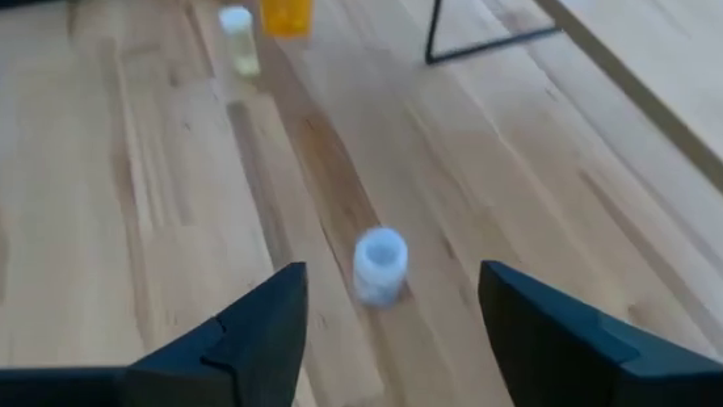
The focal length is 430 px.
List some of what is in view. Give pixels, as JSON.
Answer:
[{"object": "small clear bottle", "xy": [379, 264]}]

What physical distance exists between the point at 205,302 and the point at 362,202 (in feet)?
0.451

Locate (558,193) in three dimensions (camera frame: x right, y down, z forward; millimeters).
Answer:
(163, -8, 351)

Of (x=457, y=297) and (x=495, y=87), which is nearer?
(x=457, y=297)

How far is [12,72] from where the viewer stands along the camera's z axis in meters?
0.403

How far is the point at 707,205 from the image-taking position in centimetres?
34.9

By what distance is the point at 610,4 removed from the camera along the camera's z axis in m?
0.245

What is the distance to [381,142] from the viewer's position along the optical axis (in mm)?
373

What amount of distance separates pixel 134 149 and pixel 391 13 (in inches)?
11.71

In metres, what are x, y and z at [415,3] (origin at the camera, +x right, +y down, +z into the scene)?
(0.060, -0.224, 0.477)

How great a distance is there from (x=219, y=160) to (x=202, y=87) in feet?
0.299

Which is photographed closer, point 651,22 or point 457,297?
point 651,22

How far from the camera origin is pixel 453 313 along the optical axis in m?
0.297

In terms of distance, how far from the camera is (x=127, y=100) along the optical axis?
39.0 centimetres

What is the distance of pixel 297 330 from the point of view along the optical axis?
0.091m

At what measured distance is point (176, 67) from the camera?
0.414m

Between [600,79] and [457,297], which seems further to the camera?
[600,79]

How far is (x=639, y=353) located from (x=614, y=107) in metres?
0.412
